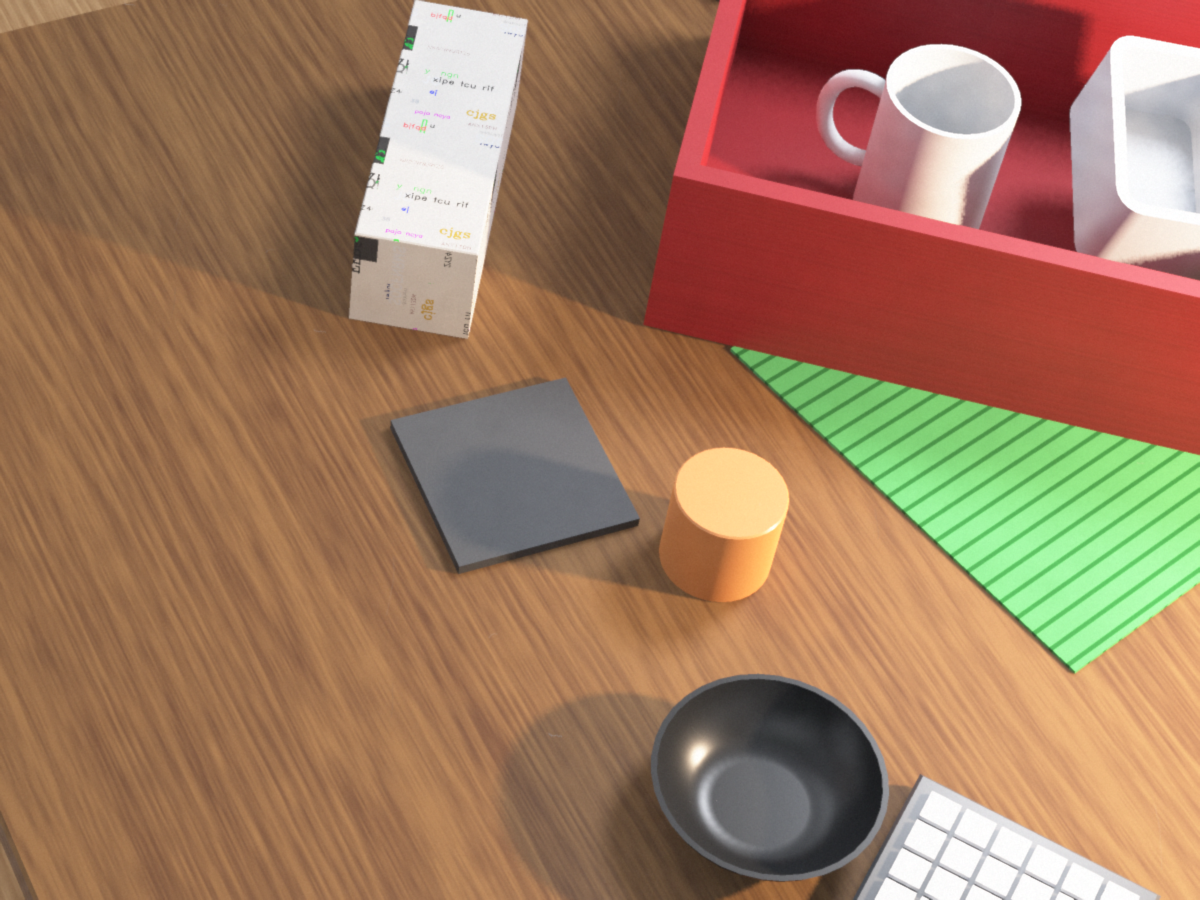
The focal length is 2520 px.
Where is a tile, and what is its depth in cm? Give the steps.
Pixel: (513, 475)
Edge pixels: (422, 497), (603, 449)
Size in pixels = sqrt((603 - 422)^2 + (497 - 449)^2) = 187 px
Actual size ≈ 10.4 cm
Depth = focal length * actual size / size in pixels = 2520 * 10.4 / 187 = 140.1 cm
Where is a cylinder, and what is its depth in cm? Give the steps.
Pixel: (723, 524)
Edge pixels: (704, 599), (742, 450)
Size in pixels = sqrt((742 - 704)^2 + (599 - 450)^2) = 154 px
Actual size ≈ 8.0 cm
Depth = focal length * actual size / size in pixels = 2520 * 8.0 / 154 = 130.9 cm
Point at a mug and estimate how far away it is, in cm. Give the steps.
Pixel: (920, 152)
Edge pixels: (817, 102), (1006, 146)
Size in pixels = sqrt((1006 - 817)^2 + (146 - 102)^2) = 194 px
Actual size ≈ 11.8 cm
Depth = focal length * actual size / size in pixels = 2520 * 11.8 / 194 = 153.3 cm
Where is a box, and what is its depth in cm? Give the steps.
Pixel: (437, 170)
Edge pixels: (375, 155), (499, 181)
Size in pixels = sqrt((499 - 375)^2 + (181 - 155)^2) = 127 px
Actual size ≈ 7.1 cm
Depth = focal length * actual size / size in pixels = 2520 * 7.1 / 127 = 140.9 cm
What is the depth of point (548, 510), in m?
1.341
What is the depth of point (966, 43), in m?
1.556
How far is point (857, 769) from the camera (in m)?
1.248
